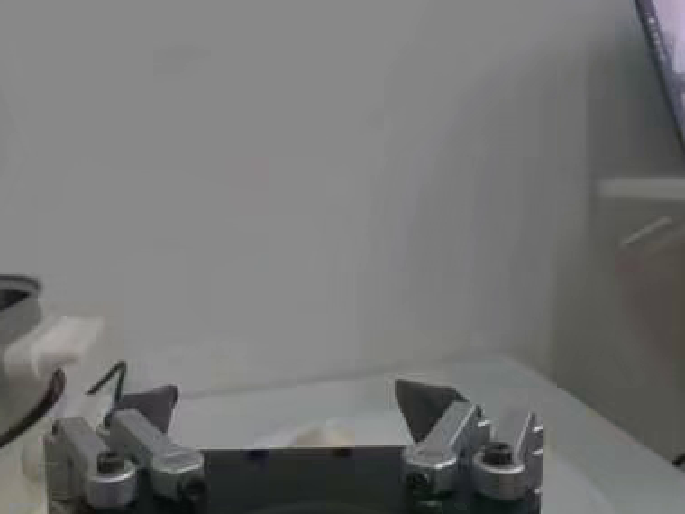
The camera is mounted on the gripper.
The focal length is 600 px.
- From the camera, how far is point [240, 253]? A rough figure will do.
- Around 0.74 meters.
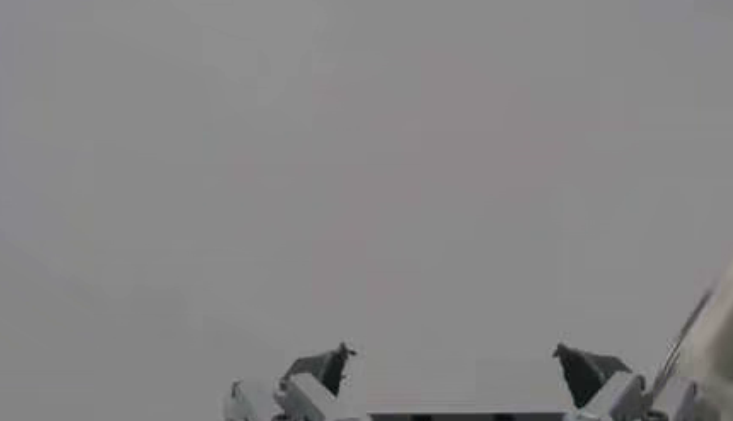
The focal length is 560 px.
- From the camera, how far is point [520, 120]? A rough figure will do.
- Around 0.59 meters.
